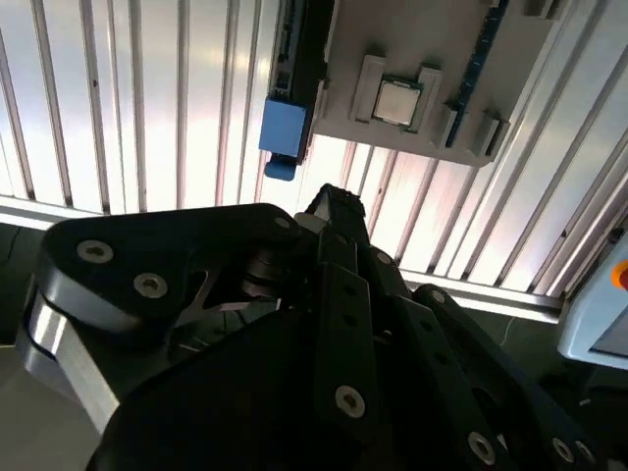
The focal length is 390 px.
the spot at (310,195) distance to camera: 39.6 centimetres.
the spot at (626,285) camera range: 36.7 centimetres.
camera distance the spot at (494,199) minus the spot at (308,310): 29.6 centimetres.
the spot at (208,51) z distance from camera: 33.0 centimetres.
the spot at (94,204) depth value: 41.4 centimetres.
distance between the spot at (208,51) and the spot at (580,185): 36.8 centimetres.
